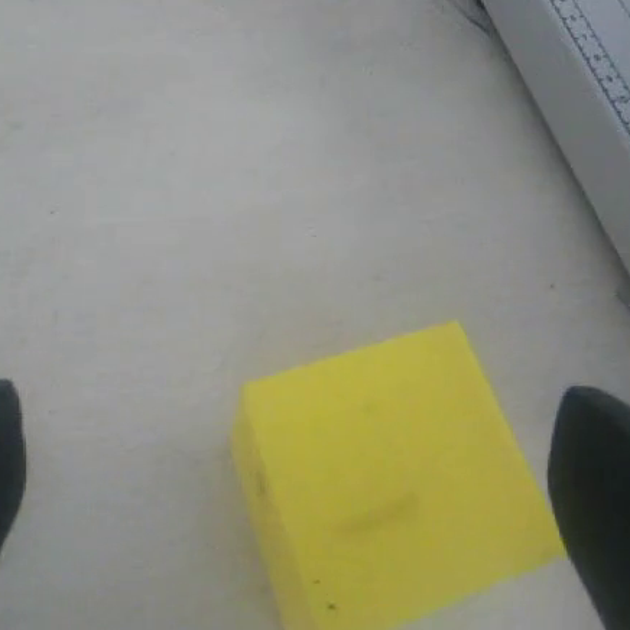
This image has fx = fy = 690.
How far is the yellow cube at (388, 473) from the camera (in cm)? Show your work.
Actual size: about 6.0 cm
Edge pixels: (351, 353), (430, 610)
Apparent size = sqrt((430 - 351)^2 + (610 - 353)^2) = 269 px
Depth = focal length * actual size / apparent size = 690 * 6.0 / 269 = 15.4 cm
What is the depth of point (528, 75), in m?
0.290
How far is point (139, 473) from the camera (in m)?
0.216
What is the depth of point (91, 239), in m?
0.249
